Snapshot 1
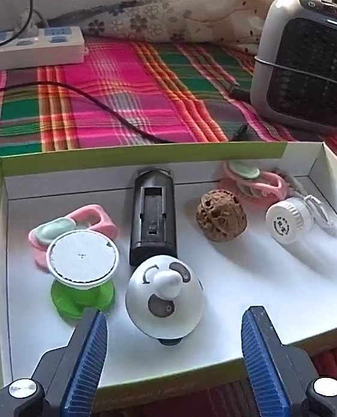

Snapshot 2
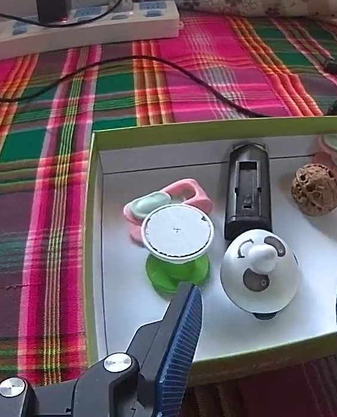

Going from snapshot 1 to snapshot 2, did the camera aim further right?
no

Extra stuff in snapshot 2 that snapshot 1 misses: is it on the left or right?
left

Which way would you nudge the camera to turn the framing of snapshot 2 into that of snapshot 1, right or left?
right

